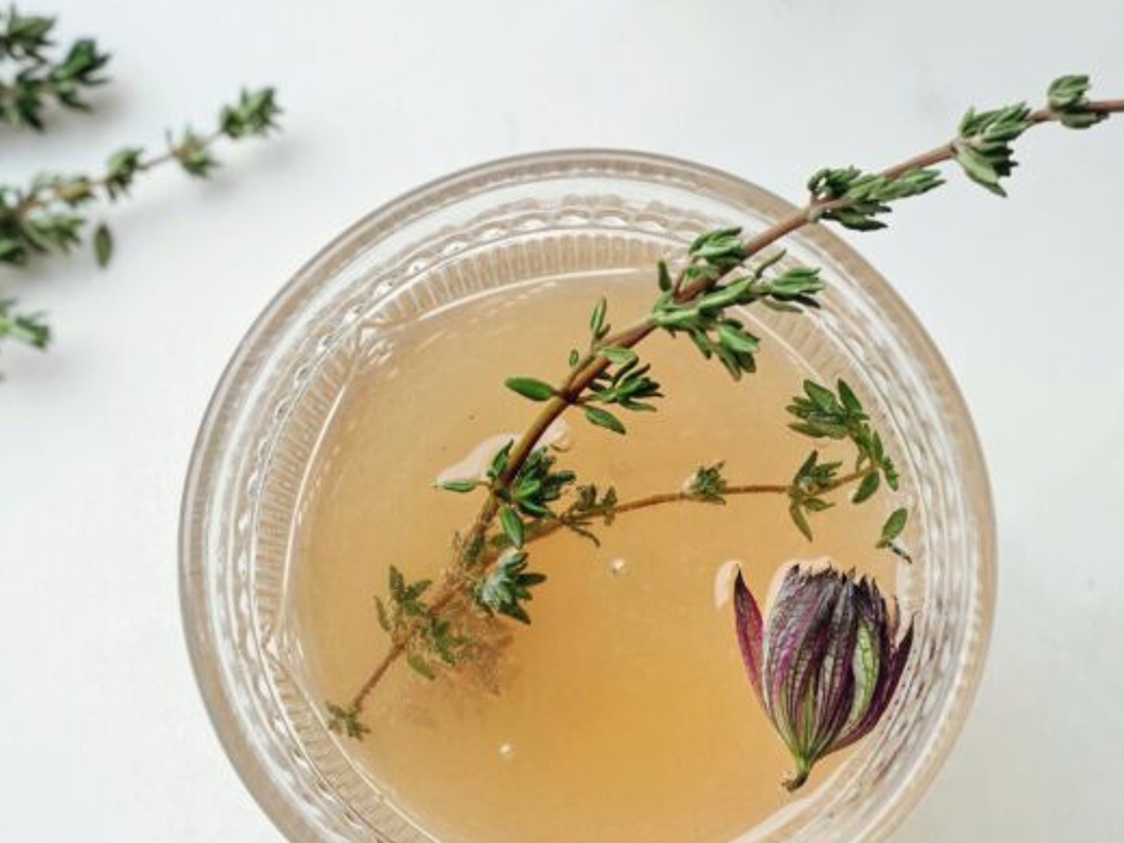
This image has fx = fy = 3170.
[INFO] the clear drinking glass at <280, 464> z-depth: 38.9 centimeters.
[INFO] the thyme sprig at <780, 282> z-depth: 34.0 centimeters.
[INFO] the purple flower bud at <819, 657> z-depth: 36.5 centimeters.
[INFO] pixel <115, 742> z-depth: 42.1 centimeters.
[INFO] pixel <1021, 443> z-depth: 41.9 centimeters.
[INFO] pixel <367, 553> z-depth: 38.5 centimeters.
